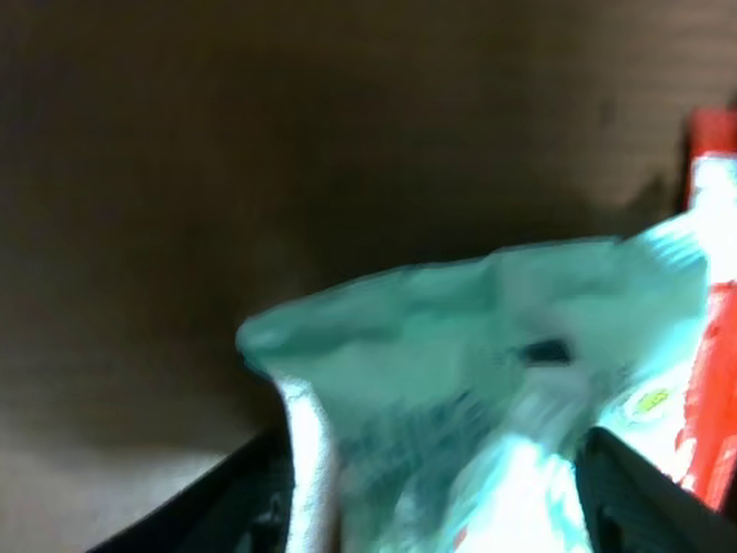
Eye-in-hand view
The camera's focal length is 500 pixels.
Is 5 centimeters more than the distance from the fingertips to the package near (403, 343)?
yep
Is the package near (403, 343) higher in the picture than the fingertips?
yep
